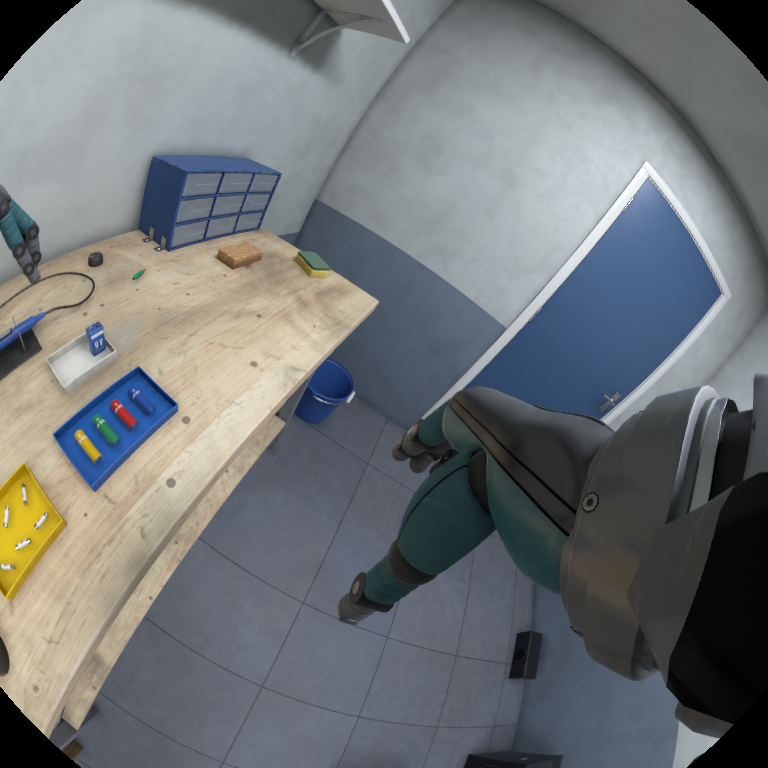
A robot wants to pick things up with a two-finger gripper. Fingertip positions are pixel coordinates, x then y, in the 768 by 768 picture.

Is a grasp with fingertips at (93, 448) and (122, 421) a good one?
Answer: No

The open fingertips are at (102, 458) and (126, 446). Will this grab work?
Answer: No

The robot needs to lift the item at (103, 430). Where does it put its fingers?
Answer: [[97, 442], [116, 424]]

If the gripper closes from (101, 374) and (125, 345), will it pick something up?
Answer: No

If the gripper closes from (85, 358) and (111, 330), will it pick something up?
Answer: Yes

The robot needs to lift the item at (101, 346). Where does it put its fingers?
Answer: [[82, 358], [117, 338]]

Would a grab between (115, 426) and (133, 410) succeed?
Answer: Yes

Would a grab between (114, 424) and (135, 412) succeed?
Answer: Yes

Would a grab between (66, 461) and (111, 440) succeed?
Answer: No

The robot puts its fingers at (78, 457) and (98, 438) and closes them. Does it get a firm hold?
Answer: Yes

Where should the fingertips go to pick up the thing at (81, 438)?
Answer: [[79, 460], [98, 440]]

